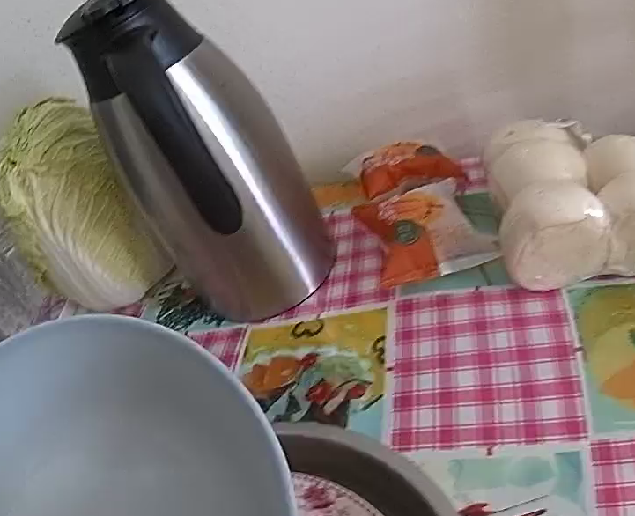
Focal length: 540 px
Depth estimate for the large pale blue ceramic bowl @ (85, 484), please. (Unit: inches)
5.3 inches.

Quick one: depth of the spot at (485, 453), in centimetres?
28.9 centimetres.

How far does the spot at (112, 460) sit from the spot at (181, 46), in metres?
0.276 metres.

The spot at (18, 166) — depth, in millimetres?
384 millimetres.

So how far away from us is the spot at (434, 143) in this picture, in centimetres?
54.4 centimetres.

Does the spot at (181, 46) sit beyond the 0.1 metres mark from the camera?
Yes.

